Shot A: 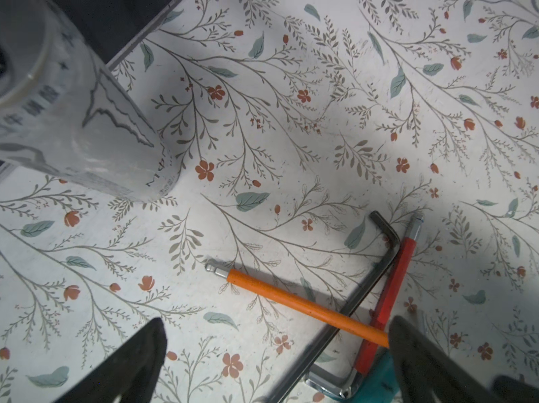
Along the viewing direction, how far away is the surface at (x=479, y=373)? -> 22.3 centimeters.
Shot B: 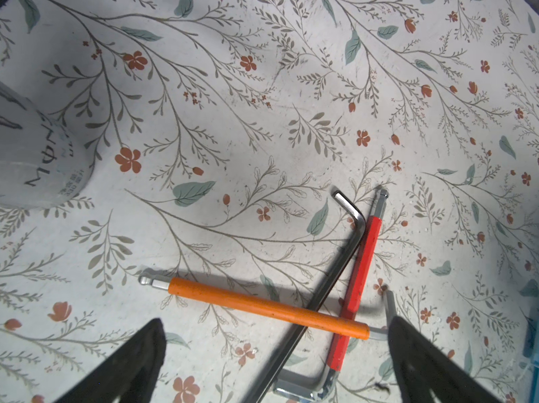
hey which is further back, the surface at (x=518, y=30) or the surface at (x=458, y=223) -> The surface at (x=518, y=30).
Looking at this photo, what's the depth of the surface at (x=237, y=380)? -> 17.5 centimeters.
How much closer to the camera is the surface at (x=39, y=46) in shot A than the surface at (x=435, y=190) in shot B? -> 16.8 centimeters.
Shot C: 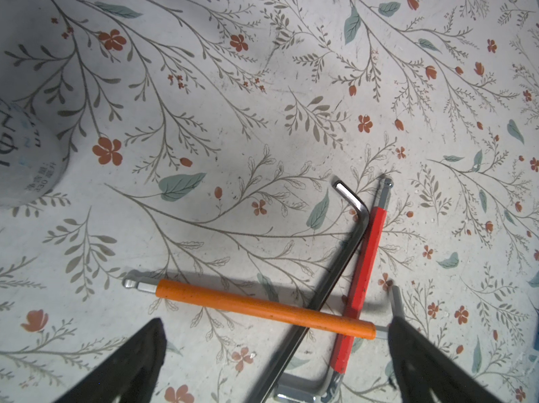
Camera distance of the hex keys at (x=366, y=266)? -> 18.6 centimeters.
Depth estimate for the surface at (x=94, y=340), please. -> 14.6 centimeters.
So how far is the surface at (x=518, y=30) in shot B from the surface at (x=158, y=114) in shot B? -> 47.4 centimeters.
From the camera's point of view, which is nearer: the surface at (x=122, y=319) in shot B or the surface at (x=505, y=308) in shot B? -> The surface at (x=122, y=319) in shot B.
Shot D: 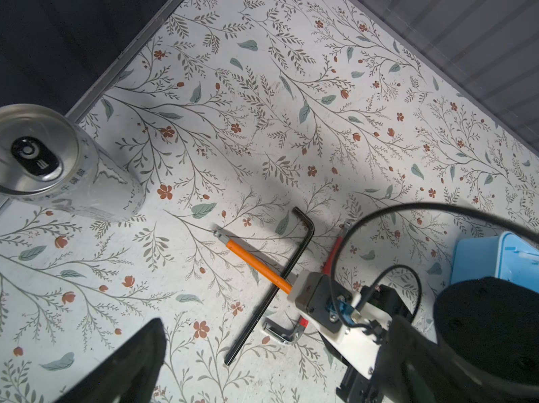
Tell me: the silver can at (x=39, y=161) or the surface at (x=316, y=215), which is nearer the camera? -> The silver can at (x=39, y=161).
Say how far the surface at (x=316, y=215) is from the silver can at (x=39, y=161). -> 29.1 centimeters.
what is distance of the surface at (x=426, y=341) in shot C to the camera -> 7.7 centimeters.
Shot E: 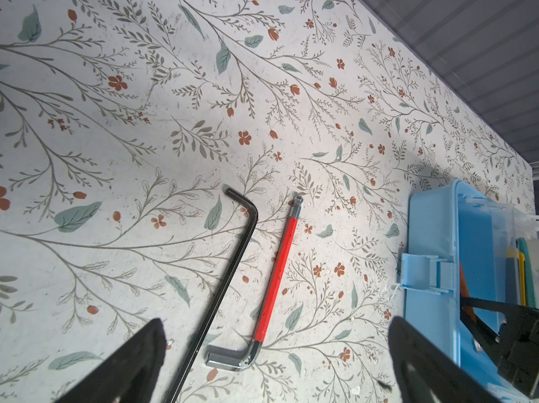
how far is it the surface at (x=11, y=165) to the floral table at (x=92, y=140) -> 5.4 centimeters.
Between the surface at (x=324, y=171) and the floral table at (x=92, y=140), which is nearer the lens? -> The floral table at (x=92, y=140).
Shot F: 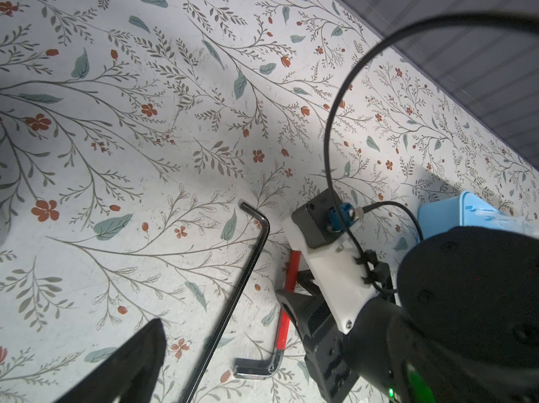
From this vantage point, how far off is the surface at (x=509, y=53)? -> 42.9 centimeters.
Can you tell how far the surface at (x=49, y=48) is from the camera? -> 22.5 centimeters.
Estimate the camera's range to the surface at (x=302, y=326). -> 17.4 centimeters.
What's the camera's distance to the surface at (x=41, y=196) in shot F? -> 20.3 centimeters.
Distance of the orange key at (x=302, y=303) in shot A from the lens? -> 19.7 centimeters.
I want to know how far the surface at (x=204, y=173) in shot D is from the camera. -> 30.8 centimeters.
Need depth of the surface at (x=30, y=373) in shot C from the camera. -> 13.7 centimeters.
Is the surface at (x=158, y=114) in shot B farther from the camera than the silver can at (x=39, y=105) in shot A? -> Yes.
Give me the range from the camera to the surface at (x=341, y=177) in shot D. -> 36.0 centimeters.
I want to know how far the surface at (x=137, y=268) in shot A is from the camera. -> 20.0 centimeters.
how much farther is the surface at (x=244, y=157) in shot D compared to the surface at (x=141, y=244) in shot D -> 5.0 centimeters.
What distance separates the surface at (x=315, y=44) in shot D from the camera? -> 39.2 centimeters.
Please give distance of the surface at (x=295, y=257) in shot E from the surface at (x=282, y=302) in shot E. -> 4.9 centimeters.
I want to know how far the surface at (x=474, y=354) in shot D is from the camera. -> 10.9 centimeters.
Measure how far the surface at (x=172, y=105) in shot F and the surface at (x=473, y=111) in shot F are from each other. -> 69.2 centimeters.
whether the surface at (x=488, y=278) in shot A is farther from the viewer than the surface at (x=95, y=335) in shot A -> Yes.
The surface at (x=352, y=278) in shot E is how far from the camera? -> 30.3 centimeters.
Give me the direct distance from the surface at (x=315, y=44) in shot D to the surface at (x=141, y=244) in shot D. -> 40.0 centimeters.
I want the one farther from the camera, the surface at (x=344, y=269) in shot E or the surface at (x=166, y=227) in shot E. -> The surface at (x=344, y=269) in shot E.
